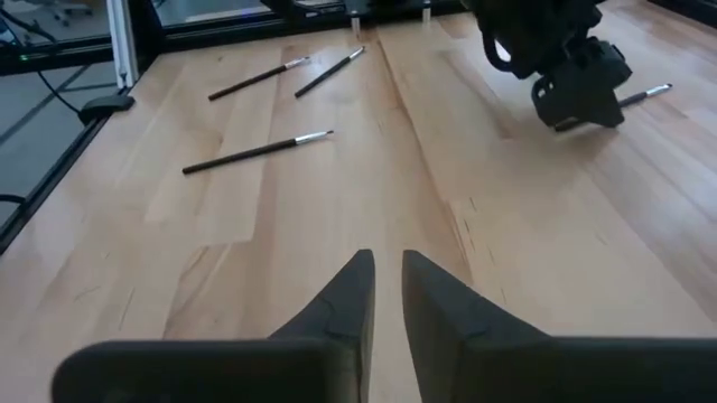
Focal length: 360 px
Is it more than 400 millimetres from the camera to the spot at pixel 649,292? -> No.
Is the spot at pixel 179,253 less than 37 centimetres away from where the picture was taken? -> Yes.
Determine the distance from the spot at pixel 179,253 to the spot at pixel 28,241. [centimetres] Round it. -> ~13 centimetres
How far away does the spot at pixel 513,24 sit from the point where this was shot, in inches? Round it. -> The camera is 11 inches from the spot at pixel 513,24.
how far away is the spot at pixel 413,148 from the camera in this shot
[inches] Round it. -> Close to 13 inches.
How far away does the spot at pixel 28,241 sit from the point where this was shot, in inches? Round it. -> Looks like 11 inches.
